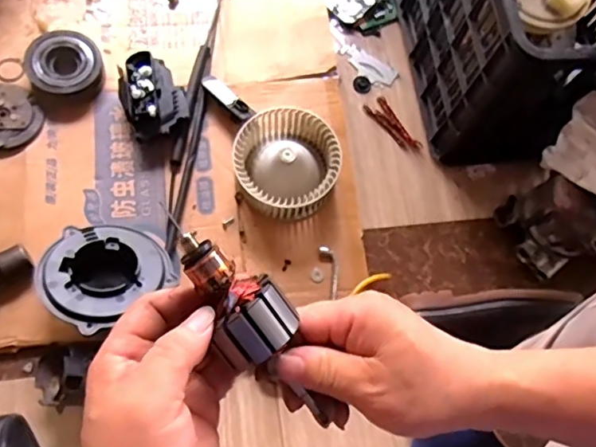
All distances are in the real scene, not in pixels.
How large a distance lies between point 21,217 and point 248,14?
0.463 metres

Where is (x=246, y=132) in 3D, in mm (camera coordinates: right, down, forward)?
(-70, -123, 750)

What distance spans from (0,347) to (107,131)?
32.8 centimetres

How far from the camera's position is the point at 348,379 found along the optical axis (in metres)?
0.291

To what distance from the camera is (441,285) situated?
803mm

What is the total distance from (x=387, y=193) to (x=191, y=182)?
29.5 centimetres

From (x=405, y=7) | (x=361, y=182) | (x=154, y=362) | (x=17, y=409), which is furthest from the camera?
(x=405, y=7)

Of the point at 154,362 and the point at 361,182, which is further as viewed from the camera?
the point at 361,182

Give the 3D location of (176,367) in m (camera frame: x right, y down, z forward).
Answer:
(-0.057, 0.068, 0.258)

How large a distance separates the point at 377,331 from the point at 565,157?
1.719ft

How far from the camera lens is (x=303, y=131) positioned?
0.774 m

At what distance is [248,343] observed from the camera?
0.928 feet

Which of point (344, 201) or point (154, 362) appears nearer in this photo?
point (154, 362)

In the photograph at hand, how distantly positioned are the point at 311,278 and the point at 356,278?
0.064m

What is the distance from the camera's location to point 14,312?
701 mm

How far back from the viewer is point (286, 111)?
2.515 feet

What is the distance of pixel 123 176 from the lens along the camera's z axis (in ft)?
2.586

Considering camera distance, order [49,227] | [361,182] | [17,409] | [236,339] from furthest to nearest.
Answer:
1. [361,182]
2. [49,227]
3. [17,409]
4. [236,339]

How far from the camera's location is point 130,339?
284mm

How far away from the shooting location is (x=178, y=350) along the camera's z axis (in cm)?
26.3

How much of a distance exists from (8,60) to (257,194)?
17.45 inches

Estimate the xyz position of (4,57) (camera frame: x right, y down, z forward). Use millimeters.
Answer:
(-441, -249, 832)

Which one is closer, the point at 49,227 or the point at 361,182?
the point at 49,227
